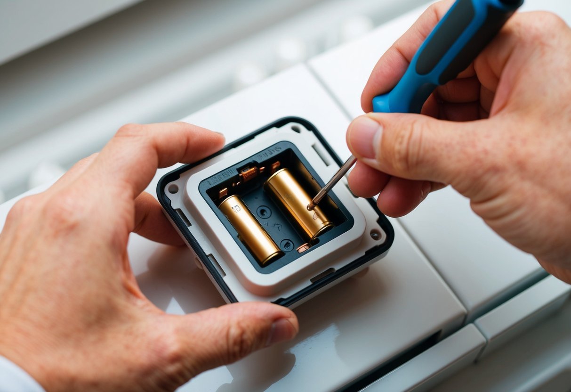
Prompt: Work out how far the black plastic bezel is from the camera's viewpoint.
[a] 0.27 m [b] 0.17 m [c] 0.11 m [d] 0.42 m
Response: d

Prompt: How far into the scene is pixel [239, 151], counting from the camera?
[a] 0.66 m [b] 0.44 m [c] 0.30 m
Response: b

Prompt: At what distance from the camera does the gold aa battery @ [297, 203] appear?
[a] 0.68 m [b] 0.44 m
Response: b

Prompt: Say how far the white device casing @ [300, 266] is from the gold aa battery @ [297, 203].
Response: 0.04 m.

